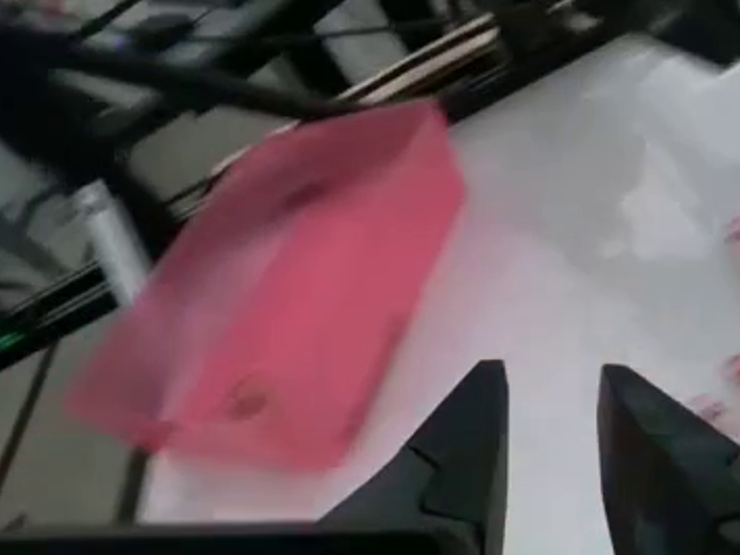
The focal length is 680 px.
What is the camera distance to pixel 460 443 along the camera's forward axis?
7.4 cm

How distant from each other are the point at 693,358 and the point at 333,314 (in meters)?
0.195

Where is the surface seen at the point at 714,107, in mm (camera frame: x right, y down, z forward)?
(226, -113, 415)

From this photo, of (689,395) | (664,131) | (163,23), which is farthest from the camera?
(163,23)

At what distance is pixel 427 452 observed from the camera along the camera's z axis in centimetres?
7.2

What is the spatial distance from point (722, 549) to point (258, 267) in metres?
0.517

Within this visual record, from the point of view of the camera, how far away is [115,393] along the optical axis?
46.9 cm

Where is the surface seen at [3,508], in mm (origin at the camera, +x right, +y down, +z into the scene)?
(-1075, 688, 2216)

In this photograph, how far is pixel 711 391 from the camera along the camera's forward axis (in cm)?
29.9

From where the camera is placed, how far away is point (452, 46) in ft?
2.039

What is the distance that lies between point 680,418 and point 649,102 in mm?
425

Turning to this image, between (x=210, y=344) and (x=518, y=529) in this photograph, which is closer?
(x=518, y=529)

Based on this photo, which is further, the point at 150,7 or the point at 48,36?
the point at 150,7

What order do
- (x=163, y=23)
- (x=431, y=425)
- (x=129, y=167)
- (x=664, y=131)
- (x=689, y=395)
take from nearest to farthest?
(x=431, y=425)
(x=689, y=395)
(x=664, y=131)
(x=129, y=167)
(x=163, y=23)

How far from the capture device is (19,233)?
287.0 cm

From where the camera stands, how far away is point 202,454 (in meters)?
0.446

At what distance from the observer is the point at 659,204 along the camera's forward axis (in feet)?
1.281

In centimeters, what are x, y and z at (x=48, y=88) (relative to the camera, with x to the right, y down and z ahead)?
(-22.2, -13.3, 51.9)

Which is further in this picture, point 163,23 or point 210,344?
point 163,23

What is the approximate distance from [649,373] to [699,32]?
0.558ft

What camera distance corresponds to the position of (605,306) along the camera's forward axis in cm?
36.6

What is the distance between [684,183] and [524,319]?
12.9 centimetres

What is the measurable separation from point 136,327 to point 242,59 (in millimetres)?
482
